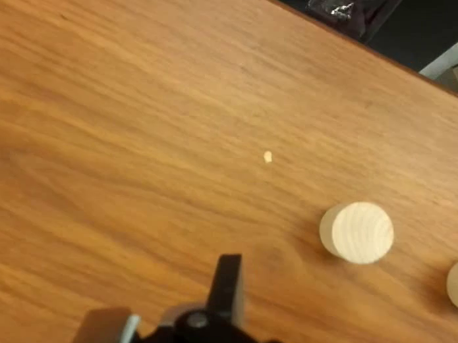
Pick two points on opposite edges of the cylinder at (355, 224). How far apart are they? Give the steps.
Actual size ≈ 3.0 cm
Edge pixels: (353, 202), (360, 264)
Apparent size = sqrt((360 - 353)^2 + (264 - 202)^2) = 62 px
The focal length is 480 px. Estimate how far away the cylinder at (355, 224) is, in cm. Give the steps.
Distance from the camera = focal length * actual size / apparent size = 480 * 3.0 / 62 = 23.2 cm
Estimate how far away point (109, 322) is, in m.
0.11
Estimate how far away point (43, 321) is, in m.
0.24
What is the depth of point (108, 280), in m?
0.24
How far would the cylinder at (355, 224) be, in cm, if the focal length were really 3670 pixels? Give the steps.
Distance from the camera = focal length * actual size / apparent size = 3670 * 3.0 / 62 = 177.6 cm
